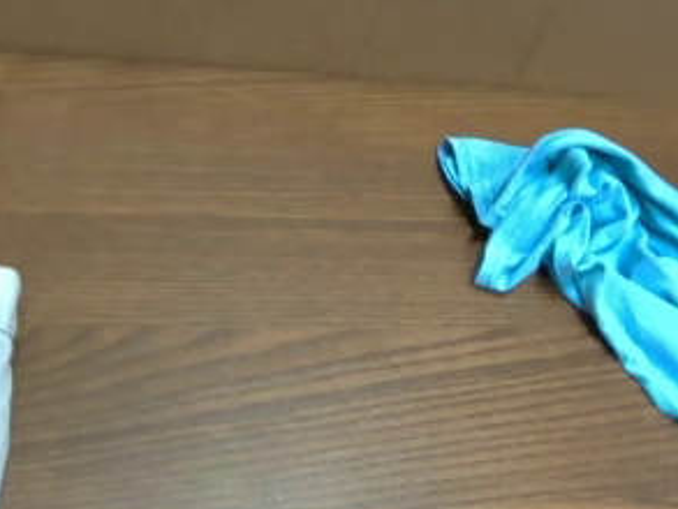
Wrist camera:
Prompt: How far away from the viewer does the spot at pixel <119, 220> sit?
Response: about 48.9 cm

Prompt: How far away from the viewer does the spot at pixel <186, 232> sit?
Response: about 49.7 cm

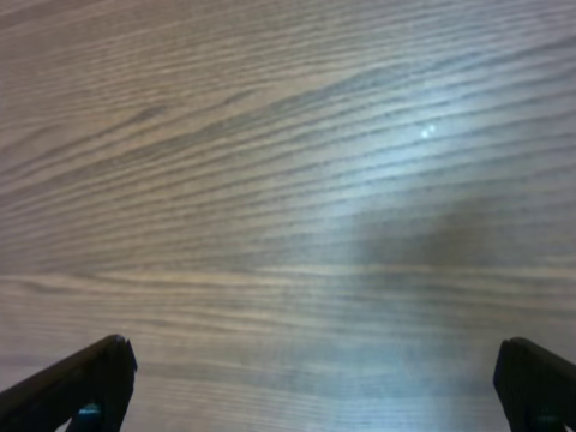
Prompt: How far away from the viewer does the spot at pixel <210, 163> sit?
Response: about 27.5 cm

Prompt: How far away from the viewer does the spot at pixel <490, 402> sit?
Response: about 22.5 cm

